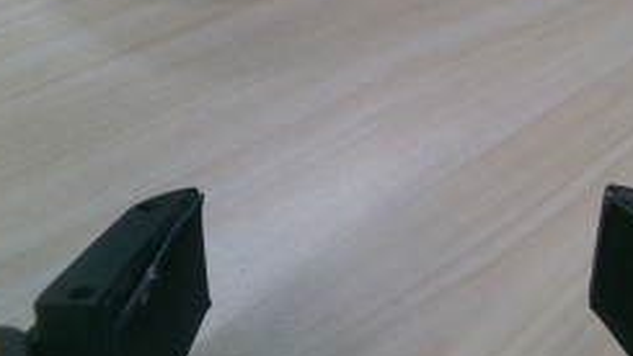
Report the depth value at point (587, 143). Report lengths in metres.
Around 0.175 metres
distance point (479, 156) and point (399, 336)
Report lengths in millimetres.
Around 62 millimetres
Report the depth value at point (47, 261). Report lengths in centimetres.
Around 13.6 centimetres
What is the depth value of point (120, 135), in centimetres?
Around 15.5 centimetres
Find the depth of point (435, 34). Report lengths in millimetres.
Around 190 millimetres
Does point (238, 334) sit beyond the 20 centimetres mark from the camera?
No
